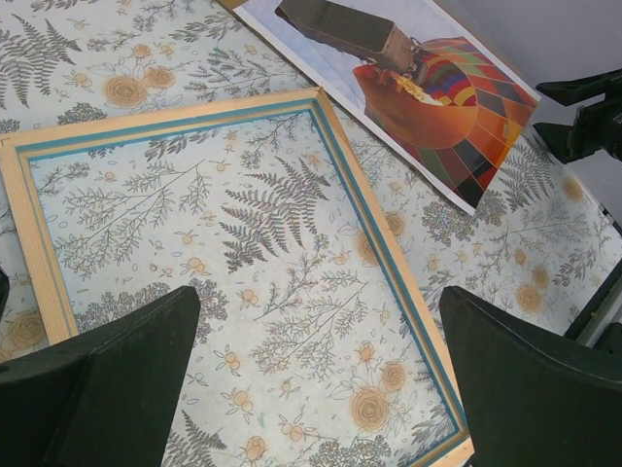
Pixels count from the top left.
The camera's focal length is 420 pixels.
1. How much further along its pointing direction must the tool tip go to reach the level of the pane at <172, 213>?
19.9 centimeters
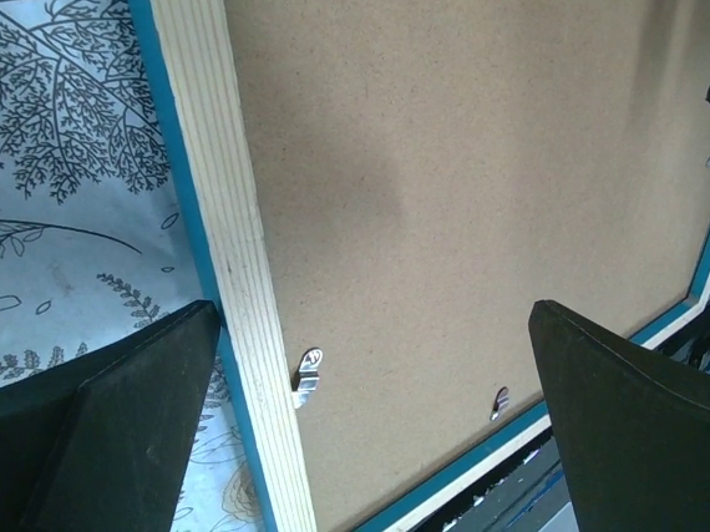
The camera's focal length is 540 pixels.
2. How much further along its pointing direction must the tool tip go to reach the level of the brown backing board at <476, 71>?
7.2 centimeters
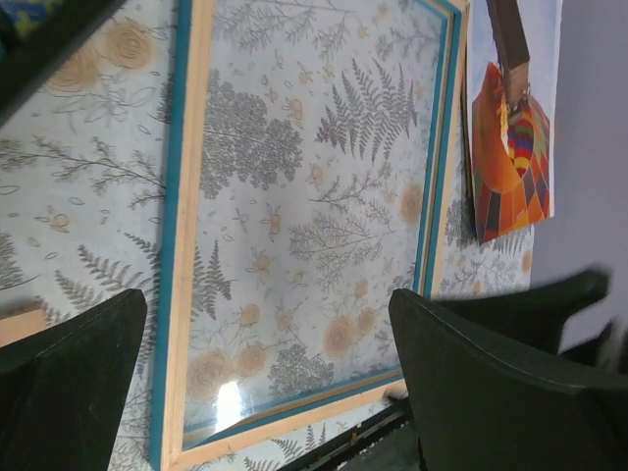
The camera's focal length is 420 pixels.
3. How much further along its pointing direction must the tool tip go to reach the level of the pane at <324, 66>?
26.8 centimeters
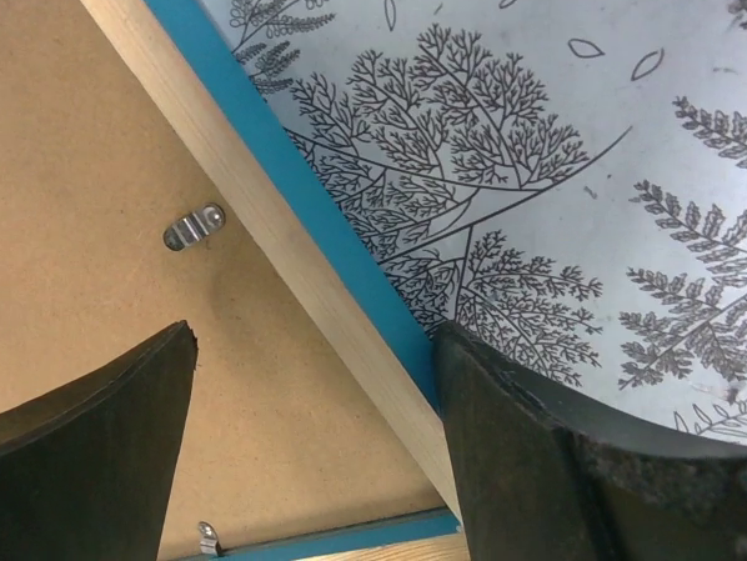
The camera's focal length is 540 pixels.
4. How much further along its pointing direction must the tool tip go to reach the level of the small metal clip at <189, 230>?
2.6 centimeters
